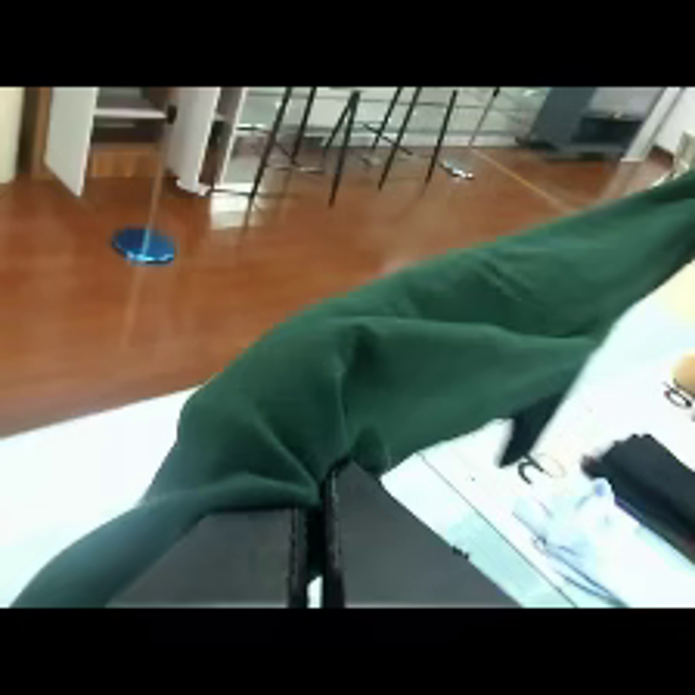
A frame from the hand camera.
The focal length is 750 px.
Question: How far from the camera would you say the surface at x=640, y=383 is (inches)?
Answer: 62 in

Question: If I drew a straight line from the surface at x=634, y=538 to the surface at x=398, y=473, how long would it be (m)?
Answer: 0.39 m

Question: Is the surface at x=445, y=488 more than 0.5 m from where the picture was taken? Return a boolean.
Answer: true

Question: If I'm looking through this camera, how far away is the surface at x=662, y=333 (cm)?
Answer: 186 cm

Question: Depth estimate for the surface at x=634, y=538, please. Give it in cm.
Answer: 114 cm

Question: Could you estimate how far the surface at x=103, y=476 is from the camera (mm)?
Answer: 898 mm

